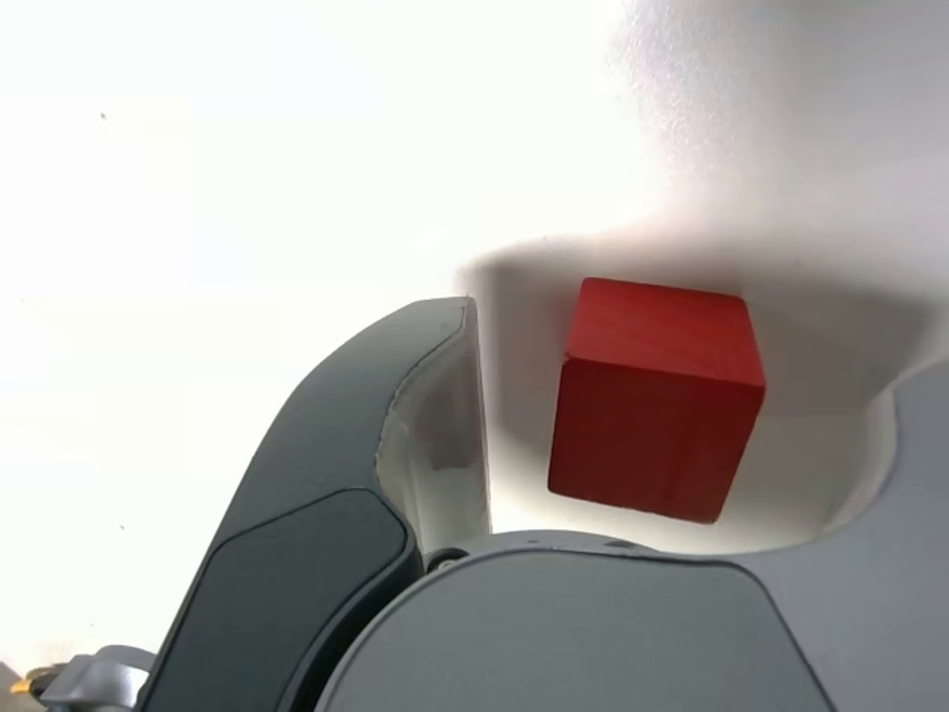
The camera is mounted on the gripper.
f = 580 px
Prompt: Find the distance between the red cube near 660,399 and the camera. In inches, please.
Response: ~4 in

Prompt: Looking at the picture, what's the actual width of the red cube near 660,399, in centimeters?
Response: ~4 cm

